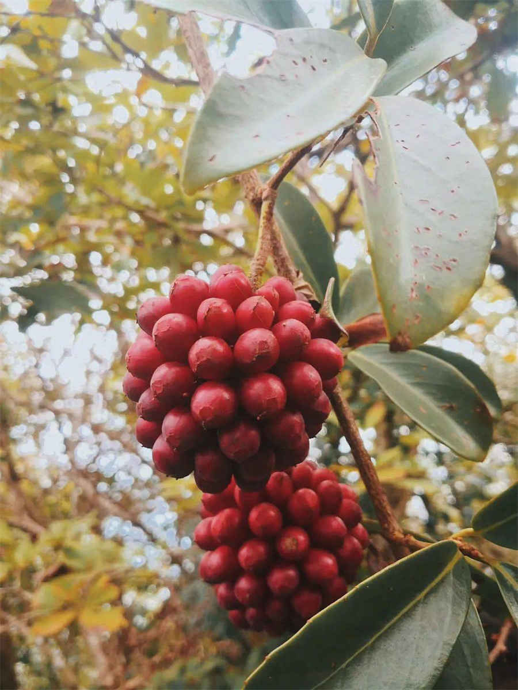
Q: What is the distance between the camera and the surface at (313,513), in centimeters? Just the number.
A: 16.6
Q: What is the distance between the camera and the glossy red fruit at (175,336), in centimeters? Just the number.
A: 13.0
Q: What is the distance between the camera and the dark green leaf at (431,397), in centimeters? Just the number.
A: 17.6
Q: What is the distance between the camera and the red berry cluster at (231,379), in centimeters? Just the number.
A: 13.2
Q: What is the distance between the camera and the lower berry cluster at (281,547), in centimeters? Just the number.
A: 16.2
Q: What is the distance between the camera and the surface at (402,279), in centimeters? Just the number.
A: 10.6
